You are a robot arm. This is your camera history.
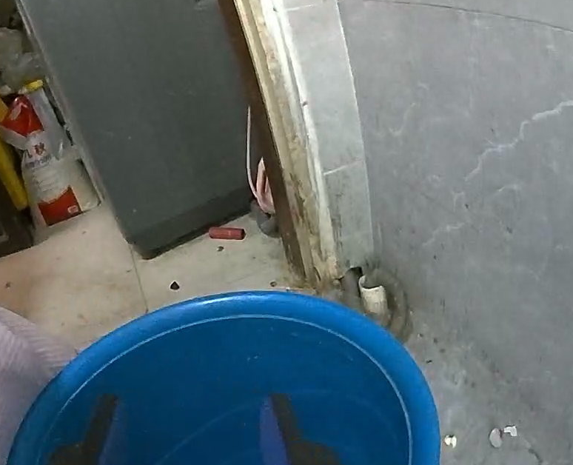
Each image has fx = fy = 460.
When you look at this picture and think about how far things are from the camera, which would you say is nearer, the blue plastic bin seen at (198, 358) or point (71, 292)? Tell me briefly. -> Going with the blue plastic bin seen at (198, 358).
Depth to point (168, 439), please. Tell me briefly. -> Point (168, 439) sits about 0.362 m away.
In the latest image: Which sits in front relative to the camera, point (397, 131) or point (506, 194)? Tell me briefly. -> The nearer one is point (506, 194).
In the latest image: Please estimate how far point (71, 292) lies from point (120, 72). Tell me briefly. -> I get 0.602 m.
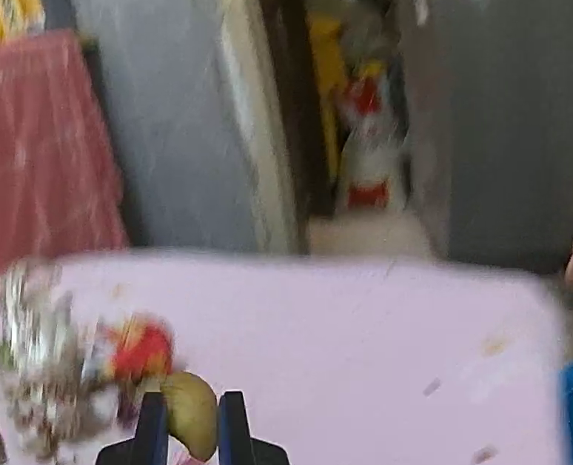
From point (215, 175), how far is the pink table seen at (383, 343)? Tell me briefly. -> I get 0.546 m.
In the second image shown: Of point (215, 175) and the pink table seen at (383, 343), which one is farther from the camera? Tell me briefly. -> Point (215, 175).
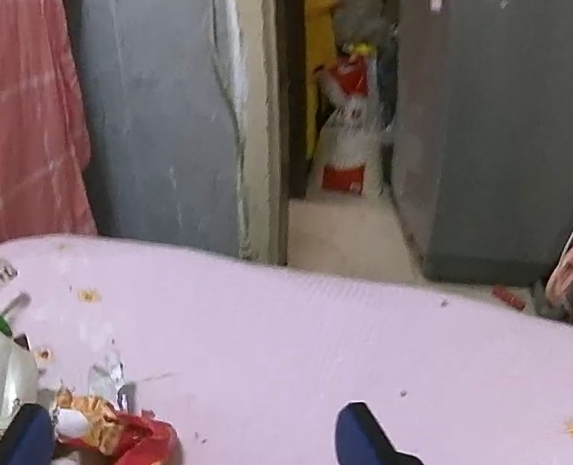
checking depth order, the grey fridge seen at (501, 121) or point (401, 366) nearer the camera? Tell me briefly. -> That would be point (401, 366).
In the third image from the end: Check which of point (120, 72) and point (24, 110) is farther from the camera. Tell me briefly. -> Farther: point (24, 110)
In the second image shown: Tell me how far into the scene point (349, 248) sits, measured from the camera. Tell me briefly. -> Maybe 1.422 m.
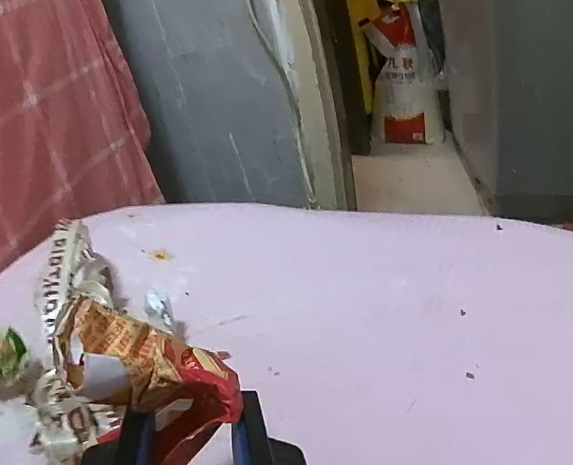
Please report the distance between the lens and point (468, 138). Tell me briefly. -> 1.211 m or so.
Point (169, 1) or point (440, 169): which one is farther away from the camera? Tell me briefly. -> Point (440, 169) is more distant.
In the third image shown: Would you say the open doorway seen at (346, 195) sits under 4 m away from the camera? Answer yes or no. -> yes
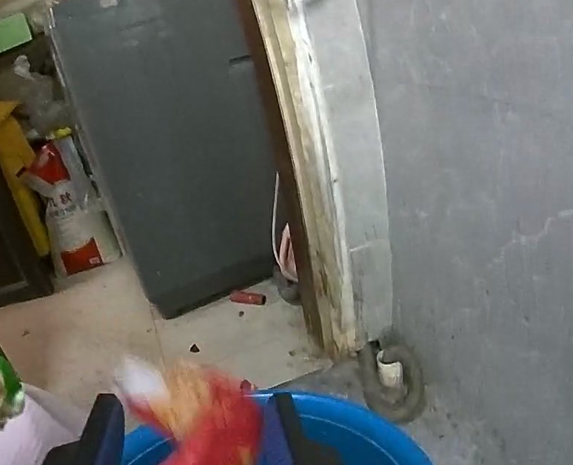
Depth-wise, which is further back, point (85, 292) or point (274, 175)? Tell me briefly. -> Point (85, 292) is more distant.
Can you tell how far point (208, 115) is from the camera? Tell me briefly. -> 1.029 m from the camera.
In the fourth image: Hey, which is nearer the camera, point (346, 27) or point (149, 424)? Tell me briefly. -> Point (149, 424), it seems.
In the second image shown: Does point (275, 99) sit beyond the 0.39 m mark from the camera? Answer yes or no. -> yes
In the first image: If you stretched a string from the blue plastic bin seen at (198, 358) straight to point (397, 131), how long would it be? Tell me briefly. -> Roughly 0.500 m in a straight line.
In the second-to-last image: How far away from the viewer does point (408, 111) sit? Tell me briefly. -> Roughly 1.467 m from the viewpoint.
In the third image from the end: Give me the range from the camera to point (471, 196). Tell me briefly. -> Depth: 1.009 m.
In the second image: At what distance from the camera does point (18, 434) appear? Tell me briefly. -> 0.202 m, roughly.
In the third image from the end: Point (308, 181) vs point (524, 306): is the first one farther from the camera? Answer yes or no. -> yes
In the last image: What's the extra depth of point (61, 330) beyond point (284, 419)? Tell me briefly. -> Something like 1.111 m.
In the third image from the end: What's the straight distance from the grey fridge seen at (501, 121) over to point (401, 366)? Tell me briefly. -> Roughly 0.889 m.
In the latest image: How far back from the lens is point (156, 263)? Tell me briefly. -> Looks like 1.101 m.
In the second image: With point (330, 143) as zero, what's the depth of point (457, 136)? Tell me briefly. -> Looks like -0.617 m.
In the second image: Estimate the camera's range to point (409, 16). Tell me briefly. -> I'd estimate 1.113 m.
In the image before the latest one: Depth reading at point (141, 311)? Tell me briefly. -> Roughly 0.243 m.
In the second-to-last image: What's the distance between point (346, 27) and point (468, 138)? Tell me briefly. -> That's roughly 0.490 m.
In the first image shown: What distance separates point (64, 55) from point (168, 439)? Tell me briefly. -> Straight line: 0.844 m.
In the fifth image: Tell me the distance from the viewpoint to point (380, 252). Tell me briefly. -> About 0.858 m from the camera.
